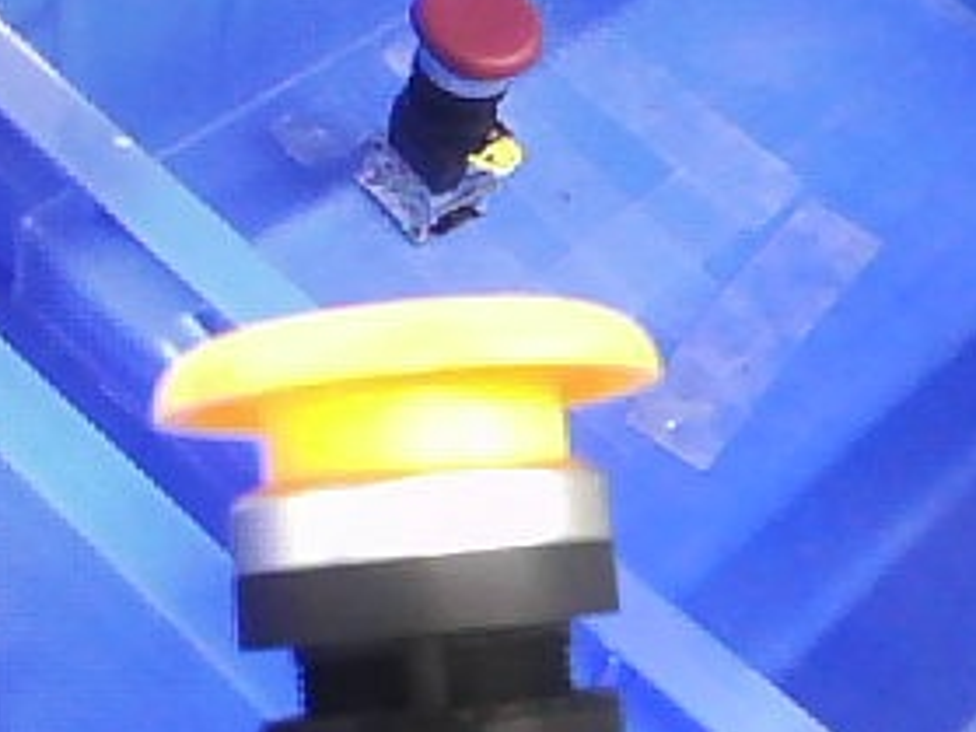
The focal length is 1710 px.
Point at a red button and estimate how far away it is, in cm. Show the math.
Location: (477, 22)
Endpoints: (414, 26), (540, 26)
Apparent span = 540 - 414 = 126 px
True span ≈ 3.7 cm
Depth = focal length × true span / apparent span = 1710 × 3.7 / 126 = 50.2 cm
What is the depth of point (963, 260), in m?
0.59
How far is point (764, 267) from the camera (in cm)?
56.9
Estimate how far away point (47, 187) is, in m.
0.34
